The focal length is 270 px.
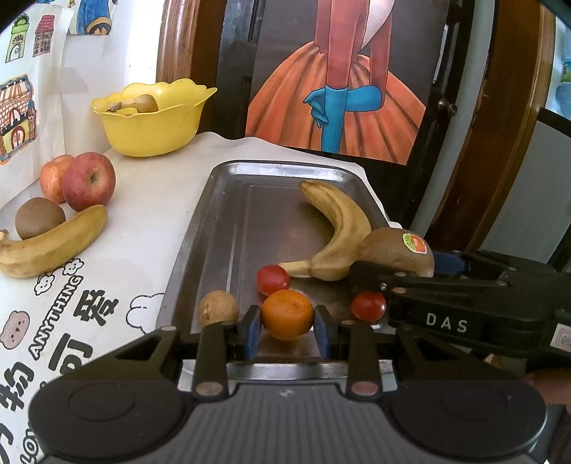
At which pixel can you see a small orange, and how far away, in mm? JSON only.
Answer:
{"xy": [287, 313], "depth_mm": 139}

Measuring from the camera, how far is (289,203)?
1.051 ft

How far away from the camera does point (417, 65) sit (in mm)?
657

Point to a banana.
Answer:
(54,246)

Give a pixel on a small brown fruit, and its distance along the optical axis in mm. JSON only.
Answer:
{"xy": [218, 307], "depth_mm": 162}

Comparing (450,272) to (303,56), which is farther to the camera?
(303,56)

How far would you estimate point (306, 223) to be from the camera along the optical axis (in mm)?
291

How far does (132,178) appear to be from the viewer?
325 mm

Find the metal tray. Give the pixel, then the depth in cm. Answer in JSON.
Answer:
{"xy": [228, 227], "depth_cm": 26.7}

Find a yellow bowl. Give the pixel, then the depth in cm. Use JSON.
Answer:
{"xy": [153, 122], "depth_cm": 31.8}

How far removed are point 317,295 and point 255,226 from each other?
0.106 metres

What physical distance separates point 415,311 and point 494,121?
860 millimetres

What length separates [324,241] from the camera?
0.271 meters

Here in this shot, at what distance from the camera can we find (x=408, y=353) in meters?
0.073

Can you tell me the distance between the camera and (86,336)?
0.468ft

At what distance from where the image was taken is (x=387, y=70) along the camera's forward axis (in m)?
0.665

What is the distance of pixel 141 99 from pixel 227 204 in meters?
0.226

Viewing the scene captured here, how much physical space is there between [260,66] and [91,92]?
1.566ft

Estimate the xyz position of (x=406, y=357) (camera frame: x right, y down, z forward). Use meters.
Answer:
(0.038, 0.035, 0.074)

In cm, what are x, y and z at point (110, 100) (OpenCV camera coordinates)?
(-33.1, -27.8, 35.5)

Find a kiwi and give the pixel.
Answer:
[40, 217]

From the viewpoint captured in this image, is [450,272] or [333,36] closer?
[450,272]

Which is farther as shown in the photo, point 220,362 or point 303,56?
point 303,56
